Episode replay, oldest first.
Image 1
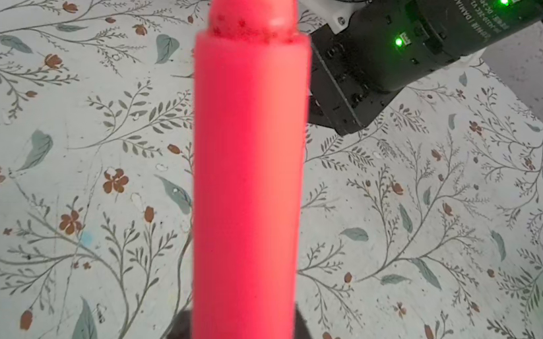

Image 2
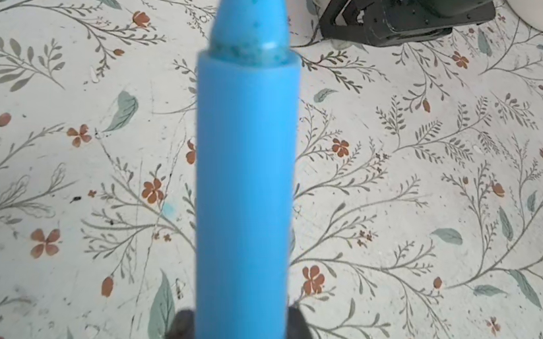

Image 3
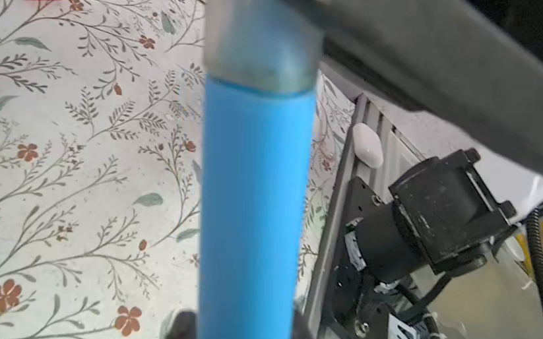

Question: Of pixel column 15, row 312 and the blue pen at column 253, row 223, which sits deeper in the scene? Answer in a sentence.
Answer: Of pixel column 15, row 312 and the blue pen at column 253, row 223, the one sitting further away is pixel column 15, row 312.

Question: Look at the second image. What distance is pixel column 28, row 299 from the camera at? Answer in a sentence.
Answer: The distance from the camera to pixel column 28, row 299 comes out to 20.9 centimetres.

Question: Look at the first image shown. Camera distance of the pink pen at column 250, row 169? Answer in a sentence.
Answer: Looking through the camera, the pink pen at column 250, row 169 is about 5.7 centimetres away.

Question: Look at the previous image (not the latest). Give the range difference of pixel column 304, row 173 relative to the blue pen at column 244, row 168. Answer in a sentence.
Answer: Relative to the camera, pixel column 304, row 173 is deeper than the blue pen at column 244, row 168 by 23.6 centimetres.

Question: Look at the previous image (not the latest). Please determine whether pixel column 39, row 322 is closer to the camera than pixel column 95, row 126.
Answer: yes

